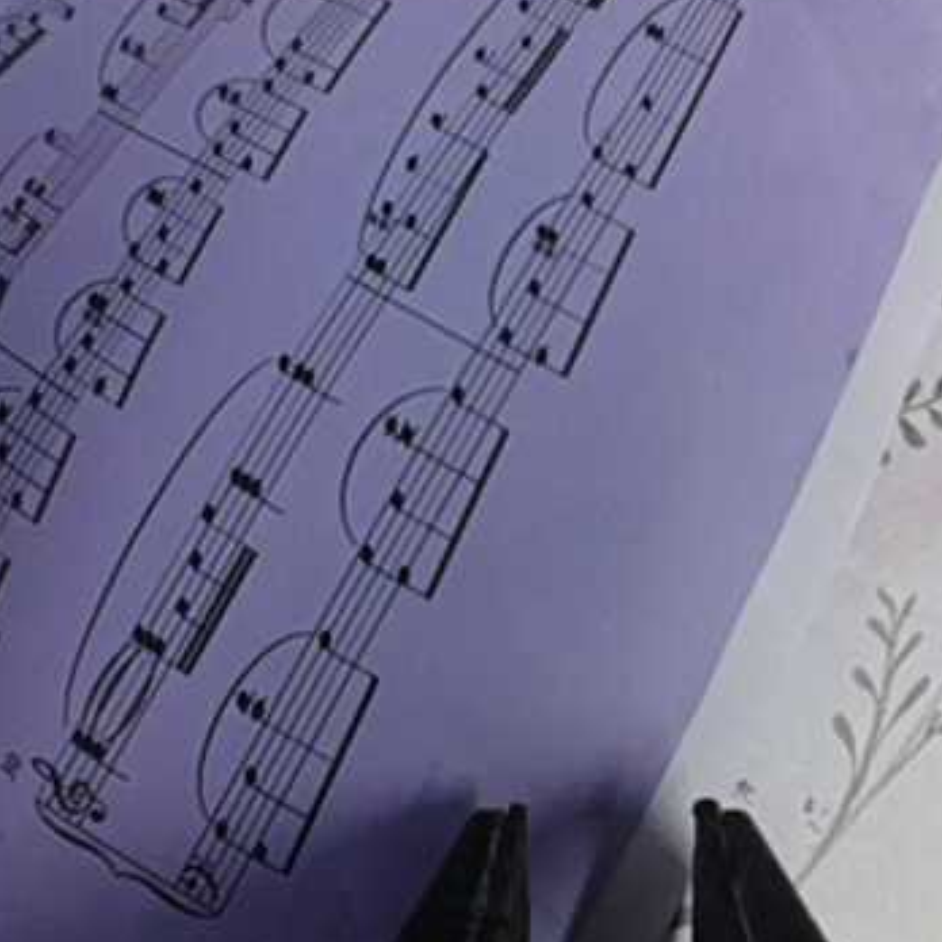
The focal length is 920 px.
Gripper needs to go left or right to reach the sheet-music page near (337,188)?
Left, that's it.

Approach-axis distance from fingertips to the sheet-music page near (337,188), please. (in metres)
0.052 metres from the fingertips.

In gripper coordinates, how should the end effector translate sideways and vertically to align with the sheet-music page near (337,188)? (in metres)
Go 0.036 metres to the left and 0.060 metres up.

